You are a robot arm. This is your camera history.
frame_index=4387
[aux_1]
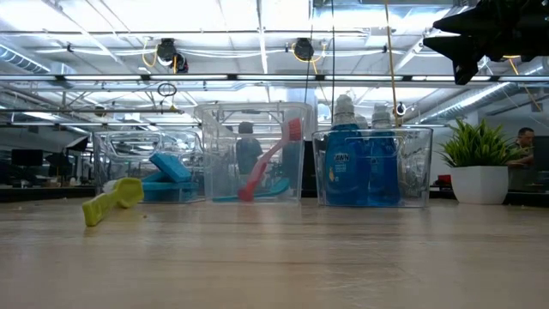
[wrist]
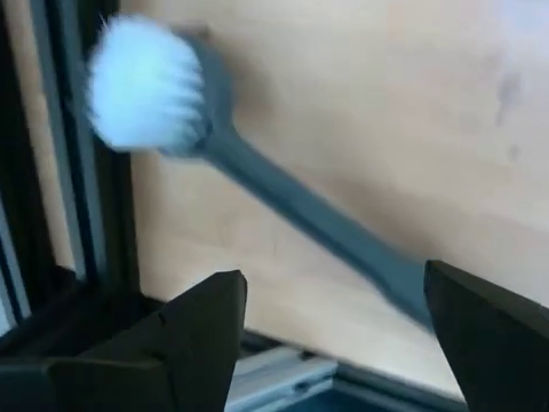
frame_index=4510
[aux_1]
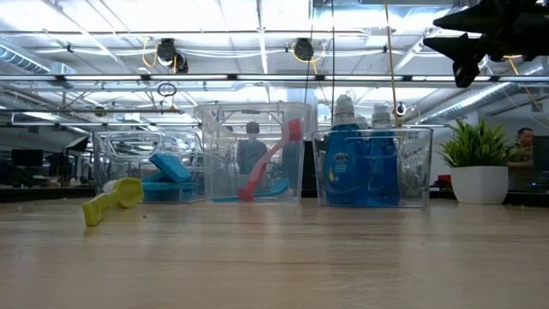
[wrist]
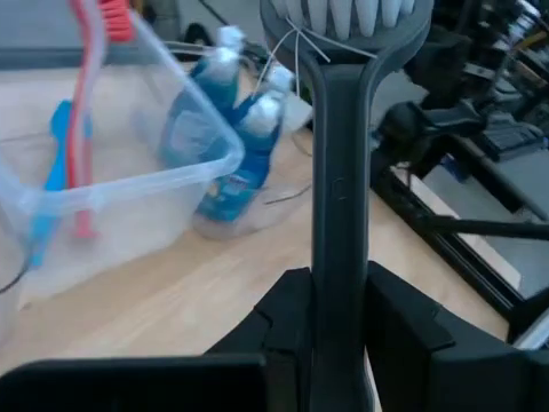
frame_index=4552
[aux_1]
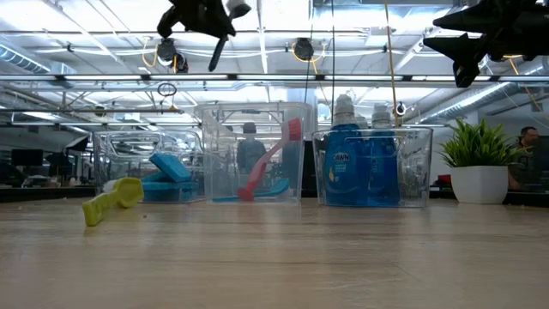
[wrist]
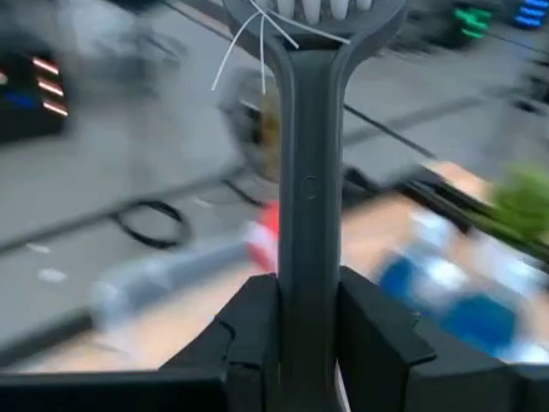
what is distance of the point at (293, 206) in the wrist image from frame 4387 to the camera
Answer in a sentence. Judging by eye, the point at (293, 206) in the wrist image from frame 4387 is 12.7 centimetres from the camera.
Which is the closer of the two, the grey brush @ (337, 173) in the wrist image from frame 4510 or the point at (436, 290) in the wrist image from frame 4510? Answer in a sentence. Comparing how far the grey brush @ (337, 173) in the wrist image from frame 4510 and the point at (436, 290) in the wrist image from frame 4510 are from the camera, the nearer is the grey brush @ (337, 173) in the wrist image from frame 4510.
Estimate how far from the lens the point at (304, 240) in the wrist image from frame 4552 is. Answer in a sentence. The point at (304, 240) in the wrist image from frame 4552 lies at roughly 8.7 centimetres from the camera.
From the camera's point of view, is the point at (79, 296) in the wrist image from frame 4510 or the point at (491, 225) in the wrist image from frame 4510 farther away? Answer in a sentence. Of the pair the point at (491, 225) in the wrist image from frame 4510 and the point at (79, 296) in the wrist image from frame 4510, the one farther out is the point at (491, 225) in the wrist image from frame 4510.
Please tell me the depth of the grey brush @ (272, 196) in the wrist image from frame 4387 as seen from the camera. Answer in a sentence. The depth of the grey brush @ (272, 196) in the wrist image from frame 4387 is 12.7 centimetres.
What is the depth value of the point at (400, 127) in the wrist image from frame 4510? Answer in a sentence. The point at (400, 127) in the wrist image from frame 4510 is at a depth of 62.1 centimetres.
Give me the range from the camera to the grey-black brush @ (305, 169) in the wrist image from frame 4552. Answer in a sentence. The distance between the lens and the grey-black brush @ (305, 169) in the wrist image from frame 4552 is 8.7 centimetres.
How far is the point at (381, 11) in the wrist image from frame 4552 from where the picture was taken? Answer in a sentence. The scene depth at the point at (381, 11) in the wrist image from frame 4552 is 9.1 centimetres.
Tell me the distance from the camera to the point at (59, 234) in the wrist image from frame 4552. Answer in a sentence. The point at (59, 234) in the wrist image from frame 4552 lies at roughly 165.8 centimetres from the camera.
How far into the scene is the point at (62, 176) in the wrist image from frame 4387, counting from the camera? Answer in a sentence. The point at (62, 176) in the wrist image from frame 4387 is at a depth of 16.1 centimetres.
